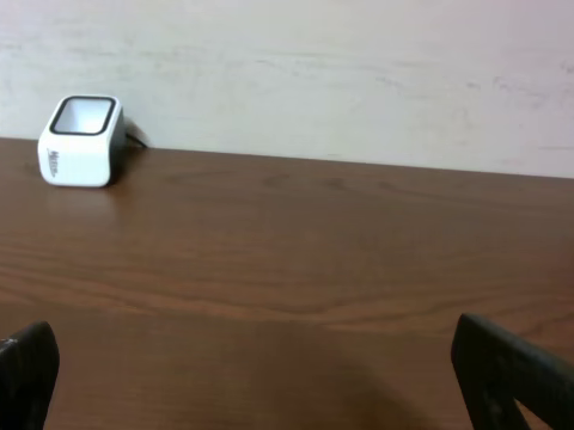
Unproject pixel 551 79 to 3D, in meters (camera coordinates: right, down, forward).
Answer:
(0.350, -0.181, 0.550)

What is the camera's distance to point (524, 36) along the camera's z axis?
1.707ft

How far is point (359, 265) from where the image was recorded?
39.3 centimetres

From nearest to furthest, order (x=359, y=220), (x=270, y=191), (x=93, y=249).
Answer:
(x=93, y=249) < (x=359, y=220) < (x=270, y=191)

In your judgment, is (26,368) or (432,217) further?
(432,217)

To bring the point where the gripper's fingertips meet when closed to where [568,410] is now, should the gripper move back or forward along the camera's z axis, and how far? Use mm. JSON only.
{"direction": "back", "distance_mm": 26}

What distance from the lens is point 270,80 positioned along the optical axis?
21.15 inches

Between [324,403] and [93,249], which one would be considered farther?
[93,249]

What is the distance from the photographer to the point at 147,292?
12.97 inches

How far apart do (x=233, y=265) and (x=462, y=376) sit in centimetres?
29.0

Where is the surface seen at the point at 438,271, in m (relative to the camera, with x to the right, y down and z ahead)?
(0.147, 0.056, 0.397)

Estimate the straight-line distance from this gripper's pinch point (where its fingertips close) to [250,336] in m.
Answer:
0.217

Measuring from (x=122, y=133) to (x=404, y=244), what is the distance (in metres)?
0.389

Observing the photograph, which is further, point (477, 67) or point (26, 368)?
point (477, 67)

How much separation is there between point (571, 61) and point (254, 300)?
0.522m

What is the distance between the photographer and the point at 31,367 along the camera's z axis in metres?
0.077

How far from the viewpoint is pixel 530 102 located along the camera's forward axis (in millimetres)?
564

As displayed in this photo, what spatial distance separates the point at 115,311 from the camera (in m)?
0.307

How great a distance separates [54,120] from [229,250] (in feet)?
0.939

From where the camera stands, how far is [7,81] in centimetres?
52.5

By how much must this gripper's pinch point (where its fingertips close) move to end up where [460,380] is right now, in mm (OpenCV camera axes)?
(52, 6, 5)

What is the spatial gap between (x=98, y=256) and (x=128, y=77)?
0.291 m

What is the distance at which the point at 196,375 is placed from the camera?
266 mm

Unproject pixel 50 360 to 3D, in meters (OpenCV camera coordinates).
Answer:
(-0.056, 0.034, 0.086)

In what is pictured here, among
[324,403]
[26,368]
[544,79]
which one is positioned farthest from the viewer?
[544,79]

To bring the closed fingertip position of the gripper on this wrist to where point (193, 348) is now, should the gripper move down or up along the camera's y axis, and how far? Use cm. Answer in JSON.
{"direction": "down", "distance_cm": 6.6}

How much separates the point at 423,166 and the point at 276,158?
0.224 meters
